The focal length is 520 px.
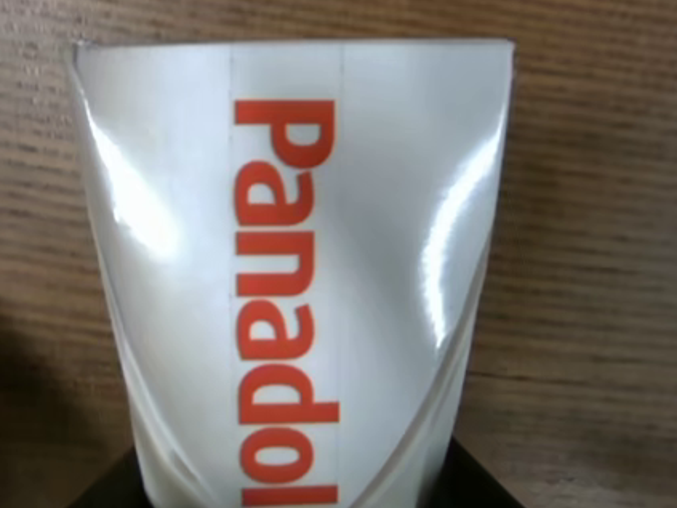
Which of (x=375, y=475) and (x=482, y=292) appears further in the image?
(x=482, y=292)

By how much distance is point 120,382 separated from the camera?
100mm

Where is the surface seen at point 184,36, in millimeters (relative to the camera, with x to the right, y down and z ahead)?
(-26, -37, 87)

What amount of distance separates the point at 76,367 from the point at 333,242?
0.209 feet

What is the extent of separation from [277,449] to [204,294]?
2.3 cm

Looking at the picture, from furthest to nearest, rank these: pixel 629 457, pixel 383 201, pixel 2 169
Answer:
1. pixel 629 457
2. pixel 2 169
3. pixel 383 201

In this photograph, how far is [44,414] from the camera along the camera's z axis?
0.328 ft

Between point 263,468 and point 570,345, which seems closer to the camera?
point 263,468

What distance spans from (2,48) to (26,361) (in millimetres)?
58

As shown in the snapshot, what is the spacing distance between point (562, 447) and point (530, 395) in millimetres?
14

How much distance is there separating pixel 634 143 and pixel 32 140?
0.354 feet

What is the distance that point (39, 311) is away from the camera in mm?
95

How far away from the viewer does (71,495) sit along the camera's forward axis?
4.11 inches

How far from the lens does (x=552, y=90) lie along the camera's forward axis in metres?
0.09

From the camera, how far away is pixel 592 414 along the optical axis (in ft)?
0.35

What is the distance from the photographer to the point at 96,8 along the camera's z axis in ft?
0.28

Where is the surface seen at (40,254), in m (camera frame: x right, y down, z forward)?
(-0.056, 0.000, 0.093)

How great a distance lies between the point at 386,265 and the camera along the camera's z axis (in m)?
0.07

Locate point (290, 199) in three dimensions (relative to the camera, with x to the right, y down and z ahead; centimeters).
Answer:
(-0.6, -0.7, 6.6)

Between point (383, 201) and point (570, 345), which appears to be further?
point (570, 345)

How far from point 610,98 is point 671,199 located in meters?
0.02

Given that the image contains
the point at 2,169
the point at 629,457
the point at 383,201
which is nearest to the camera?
the point at 383,201

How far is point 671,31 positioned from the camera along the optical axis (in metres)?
0.09
